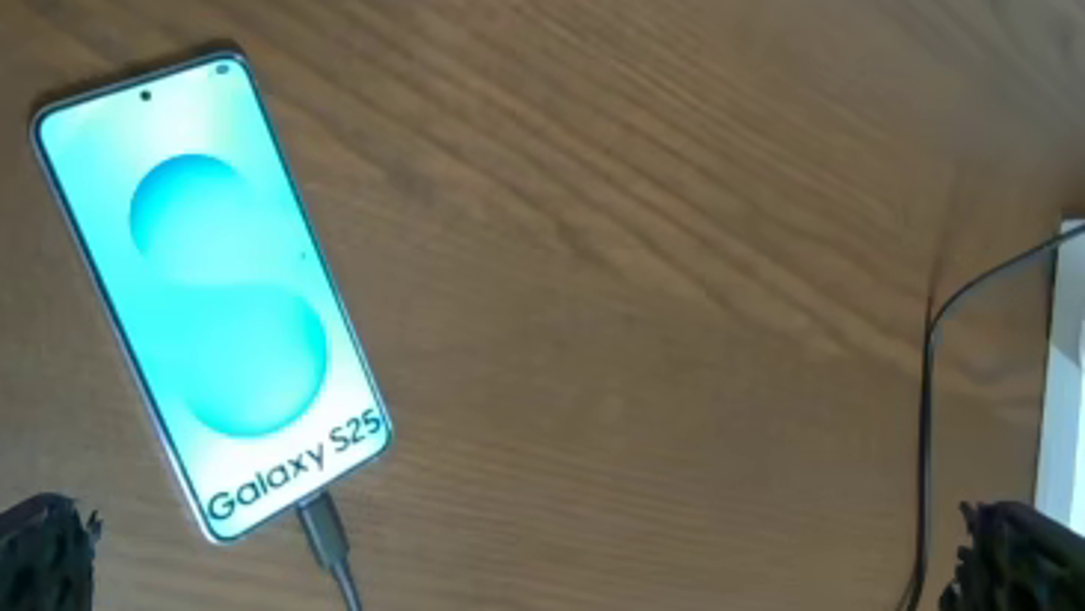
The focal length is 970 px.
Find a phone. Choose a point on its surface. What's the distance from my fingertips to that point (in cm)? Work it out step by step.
Where the fingertips would meet: at (515, 556), depth ≈ 9.5 cm
Phone: at (155, 149), depth ≈ 29.5 cm
Ahead = object depth − fingertip depth = 29.5 − 9.5 = 20.0 cm
Right of the fingertips ≈ -11.2 cm
Down from the fingertips ≈ -5.4 cm
Total distance = √(ahead² + right² + down²) = √(20.0² + (-11.2)² + (-5.4)²) = 23.5 cm
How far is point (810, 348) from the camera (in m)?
0.49
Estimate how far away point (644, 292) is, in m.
0.42
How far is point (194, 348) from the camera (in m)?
0.30
